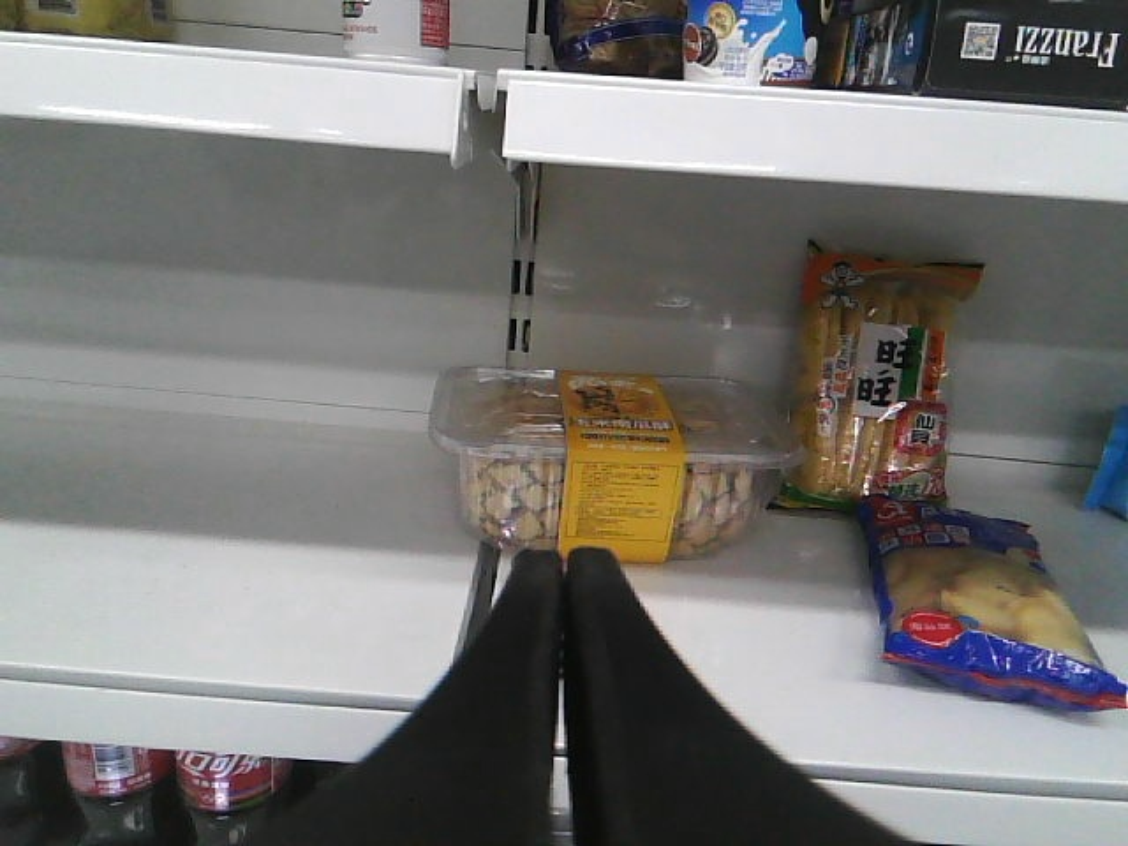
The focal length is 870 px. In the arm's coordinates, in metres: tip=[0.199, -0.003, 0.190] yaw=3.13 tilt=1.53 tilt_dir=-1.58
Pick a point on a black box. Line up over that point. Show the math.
Black box: pixel (1019, 51)
Spot straight below the gripper: below the image
Offset right in the image ≈ 0.167 m
Offset up in the image ≈ 0.254 m
Image right, in the arm's axes = (cos(yaw), sin(yaw)) = (cos(3.13), sin(3.13)) = (-1.000, 0.012)
Image up, in the arm's axes = (-sin(yaw), cos(yaw)) = (-0.012, -1.000)
Move = offset right × image right + offset up × image up = 0.167 × (-1.000, 0.012) + 0.254 × (-0.012, -1.000) = (-0.170, -0.252) m
Target = tip + move = (0.199, -0.003) + (-0.170, -0.252) = (0.029, -0.255) m
Distance to move = √((-0.170)² + (-0.252)²) = 0.304 m
Lined up before moving (within 0.02 m)? 0.304 ≥ 0.02, so no
